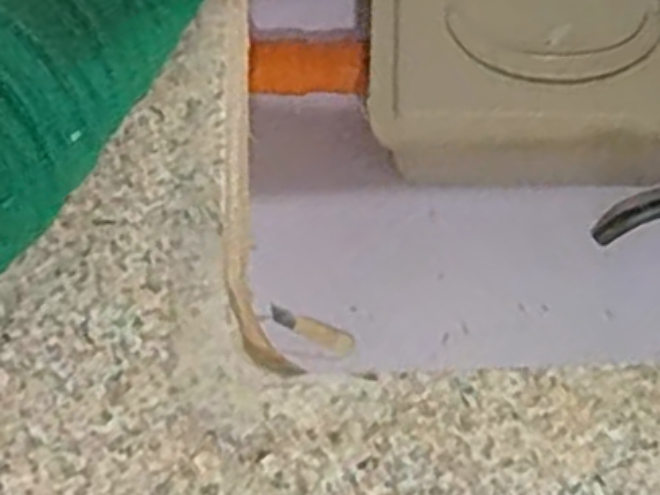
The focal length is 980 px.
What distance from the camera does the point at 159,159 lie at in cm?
41.9

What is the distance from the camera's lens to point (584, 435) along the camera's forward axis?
1.250ft

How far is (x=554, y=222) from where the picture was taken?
1.11 m

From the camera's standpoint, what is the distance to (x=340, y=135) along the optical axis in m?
1.17

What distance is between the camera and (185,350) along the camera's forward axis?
40.3 cm

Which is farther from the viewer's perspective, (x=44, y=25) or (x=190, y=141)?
(x=190, y=141)

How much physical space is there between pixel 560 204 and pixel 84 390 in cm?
80.8

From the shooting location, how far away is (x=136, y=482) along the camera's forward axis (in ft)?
1.30

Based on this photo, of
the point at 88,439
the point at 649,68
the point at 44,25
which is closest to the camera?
the point at 44,25

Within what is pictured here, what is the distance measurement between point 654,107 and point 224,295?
0.60 m

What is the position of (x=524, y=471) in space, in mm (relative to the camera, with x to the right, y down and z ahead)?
(76, 86, 381)

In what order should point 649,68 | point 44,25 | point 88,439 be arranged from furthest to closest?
point 649,68 → point 88,439 → point 44,25

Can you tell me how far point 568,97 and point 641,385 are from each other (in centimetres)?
54.3

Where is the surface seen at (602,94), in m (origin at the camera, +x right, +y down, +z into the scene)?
(0.253, -0.141, 0.877)

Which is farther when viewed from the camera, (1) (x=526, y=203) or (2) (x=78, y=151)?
(1) (x=526, y=203)

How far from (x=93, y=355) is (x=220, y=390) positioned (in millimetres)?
53

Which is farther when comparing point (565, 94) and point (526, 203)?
point (526, 203)

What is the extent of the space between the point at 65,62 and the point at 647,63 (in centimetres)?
65.1

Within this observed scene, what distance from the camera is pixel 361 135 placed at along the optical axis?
116.8 centimetres

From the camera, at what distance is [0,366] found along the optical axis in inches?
16.11

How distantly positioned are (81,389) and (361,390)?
0.11 m

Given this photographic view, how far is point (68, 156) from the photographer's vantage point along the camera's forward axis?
0.37 metres

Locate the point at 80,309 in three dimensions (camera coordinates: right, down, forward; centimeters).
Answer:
(-9.9, 2.4, 41.0)
